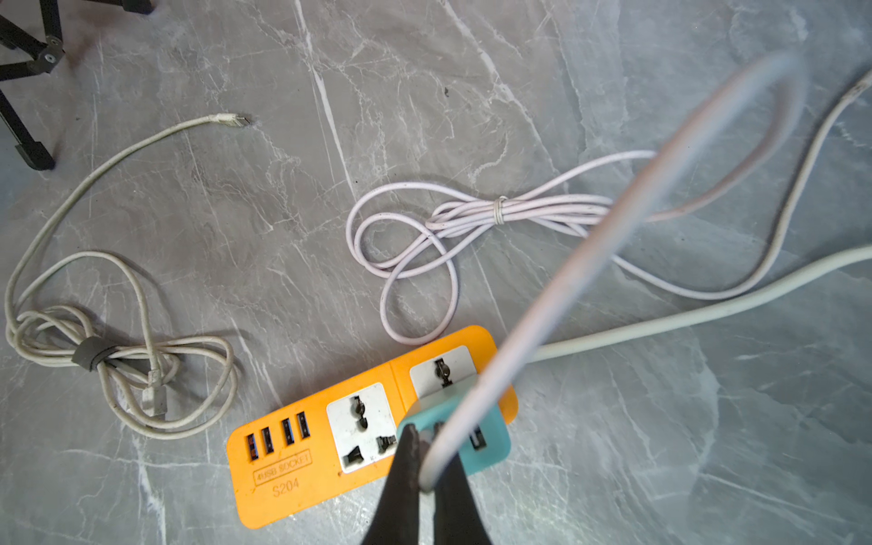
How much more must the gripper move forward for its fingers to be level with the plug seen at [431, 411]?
2.0cm.
